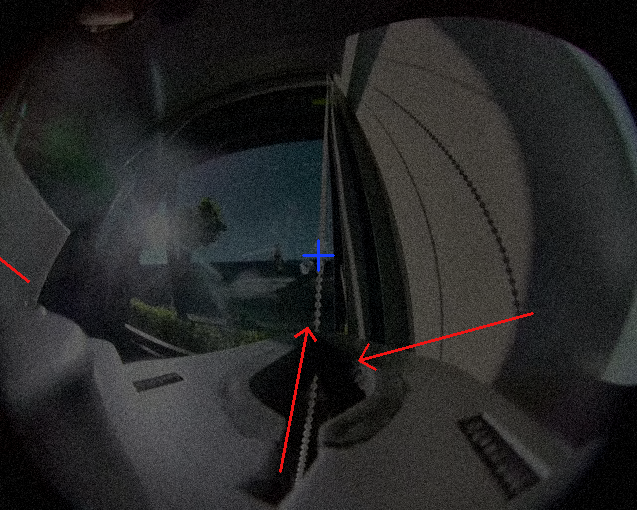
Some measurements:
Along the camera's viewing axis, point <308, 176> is 542 mm out.
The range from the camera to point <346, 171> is 305 mm.
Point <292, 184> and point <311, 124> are 246 mm apart.
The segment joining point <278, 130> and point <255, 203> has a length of 307 mm.
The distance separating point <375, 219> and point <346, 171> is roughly 152 mm.
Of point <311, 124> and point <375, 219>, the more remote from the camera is point <311, 124>.
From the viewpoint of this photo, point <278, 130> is 482 mm away.
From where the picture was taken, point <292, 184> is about 541 mm away.
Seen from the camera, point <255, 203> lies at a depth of 538 mm.
